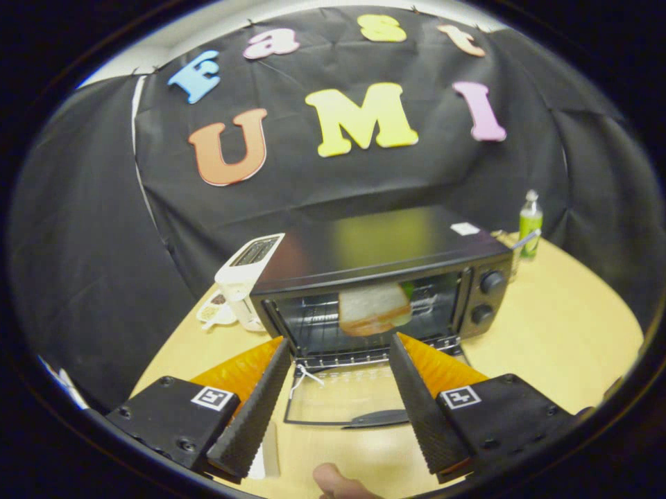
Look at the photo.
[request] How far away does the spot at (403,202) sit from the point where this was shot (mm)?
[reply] 698
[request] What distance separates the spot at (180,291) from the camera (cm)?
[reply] 79.7
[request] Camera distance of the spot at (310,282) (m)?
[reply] 0.237
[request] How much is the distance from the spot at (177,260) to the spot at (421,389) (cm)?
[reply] 99.2
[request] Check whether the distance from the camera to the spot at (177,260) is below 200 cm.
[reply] yes
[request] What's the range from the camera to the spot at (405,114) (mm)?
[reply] 620
